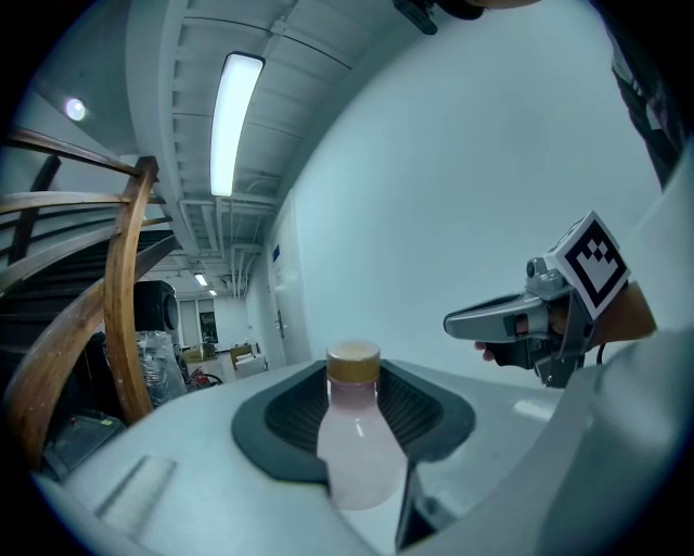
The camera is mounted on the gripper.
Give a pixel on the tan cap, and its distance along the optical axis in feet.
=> <354, 363>, 0.3 ft
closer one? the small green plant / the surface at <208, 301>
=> not found
